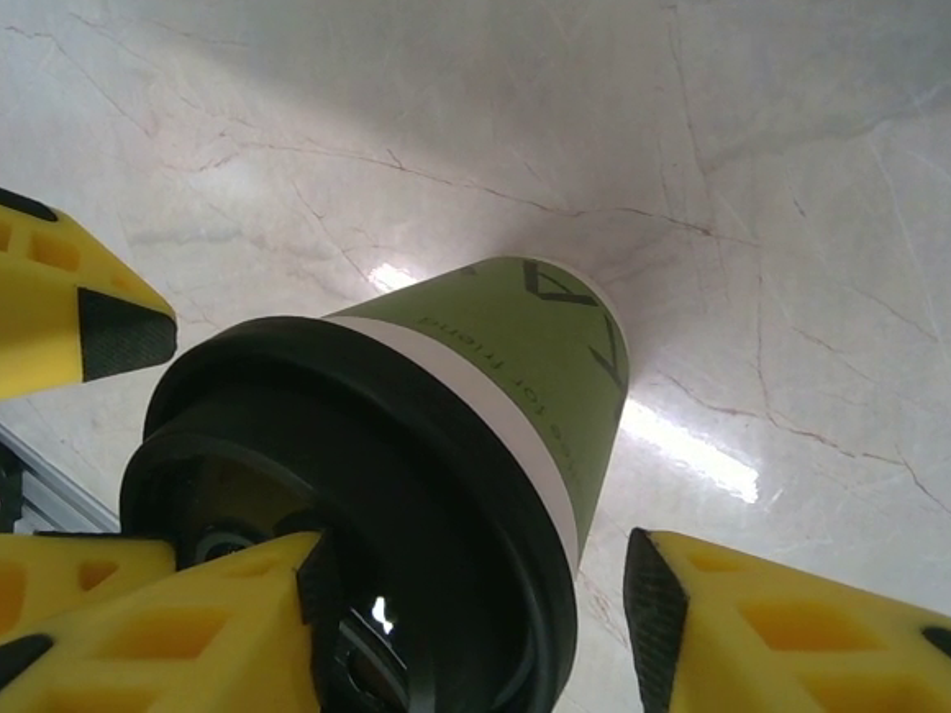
The lateral shift required before the jaws line up with the round black lid seen at [366, 466] is 0.6 in to the left.
In my own camera frame, to point at the round black lid seen at [366, 466] I have to go up.
